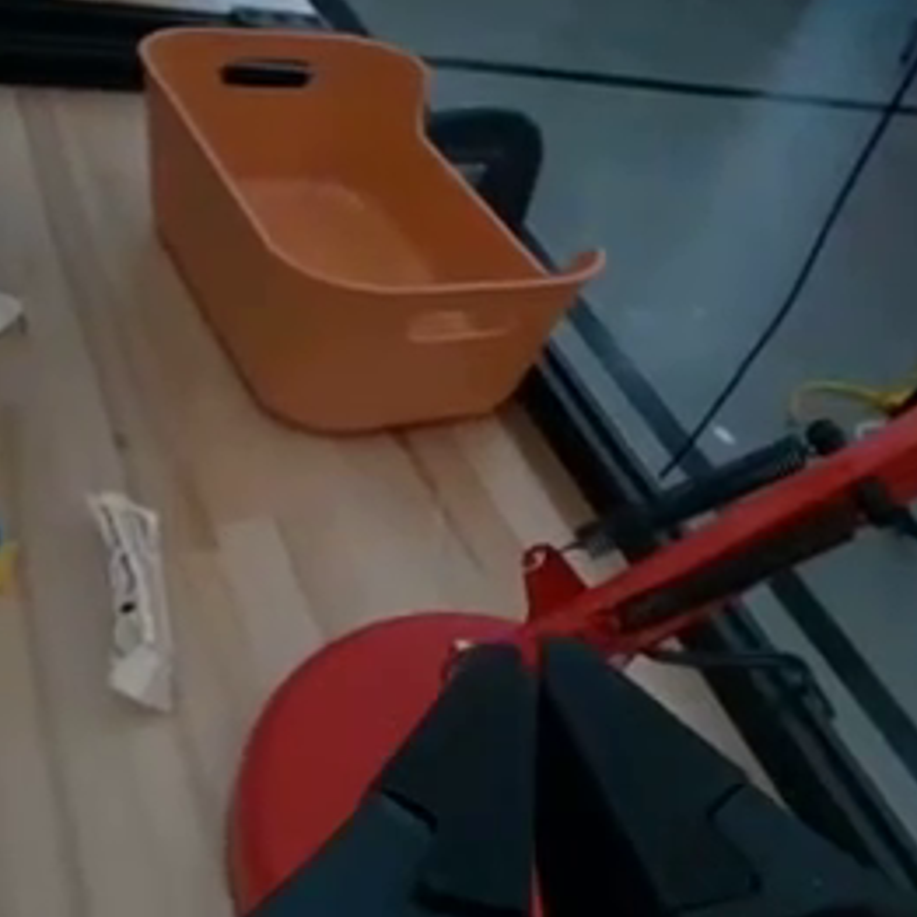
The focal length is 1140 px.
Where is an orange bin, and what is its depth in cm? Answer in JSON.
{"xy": [376, 299], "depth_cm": 39.4}
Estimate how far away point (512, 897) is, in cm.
6.2
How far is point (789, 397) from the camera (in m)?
2.213
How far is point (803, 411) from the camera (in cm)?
218.8
